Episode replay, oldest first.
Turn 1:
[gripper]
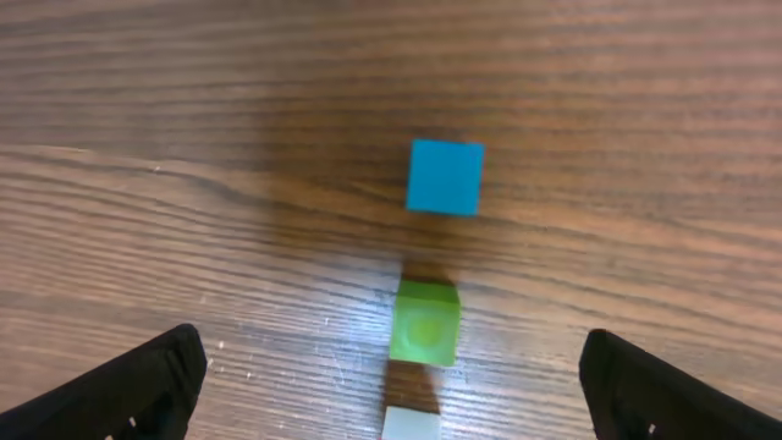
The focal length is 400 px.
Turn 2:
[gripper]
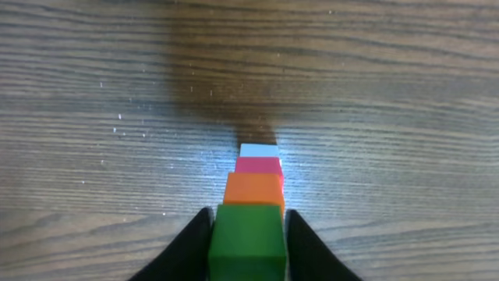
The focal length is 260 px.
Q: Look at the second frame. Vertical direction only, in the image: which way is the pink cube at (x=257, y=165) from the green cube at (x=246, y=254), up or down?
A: Up
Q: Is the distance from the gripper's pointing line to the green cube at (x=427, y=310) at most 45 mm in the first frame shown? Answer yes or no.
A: Yes
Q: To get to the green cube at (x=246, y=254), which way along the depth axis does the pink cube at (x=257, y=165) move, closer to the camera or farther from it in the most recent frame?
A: Closer
